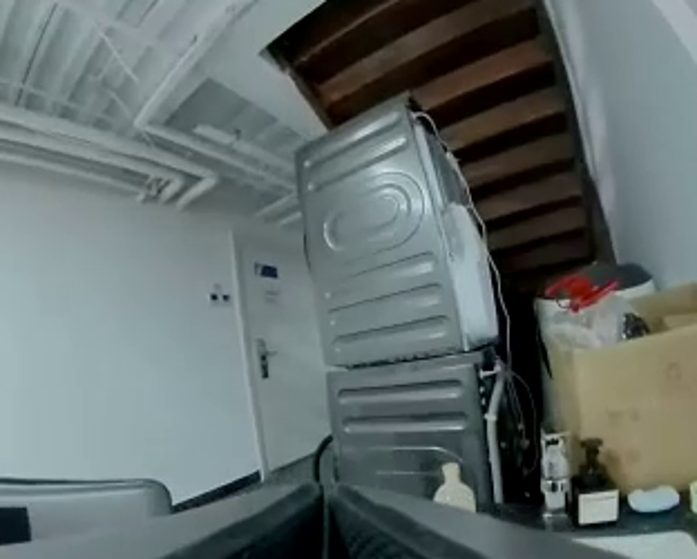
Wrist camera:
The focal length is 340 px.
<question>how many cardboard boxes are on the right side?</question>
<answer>just one</answer>
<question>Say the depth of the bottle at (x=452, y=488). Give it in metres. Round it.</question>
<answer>0.5</answer>
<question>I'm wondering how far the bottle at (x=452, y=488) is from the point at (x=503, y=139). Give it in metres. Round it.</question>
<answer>1.9</answer>
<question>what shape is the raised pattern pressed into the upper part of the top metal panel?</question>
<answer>it's a rounded oval, with one oval inside another.</answer>
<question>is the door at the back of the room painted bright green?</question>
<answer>no, it's white</answer>
